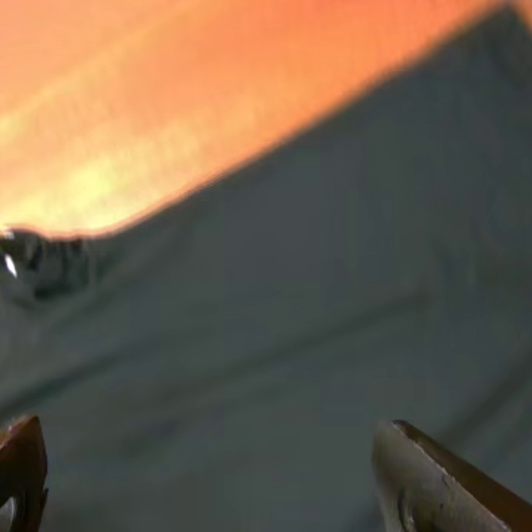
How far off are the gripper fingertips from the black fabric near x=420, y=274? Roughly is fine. approx. 26 cm
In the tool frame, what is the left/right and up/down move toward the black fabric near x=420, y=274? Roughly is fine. 13 cm right / 7 cm down
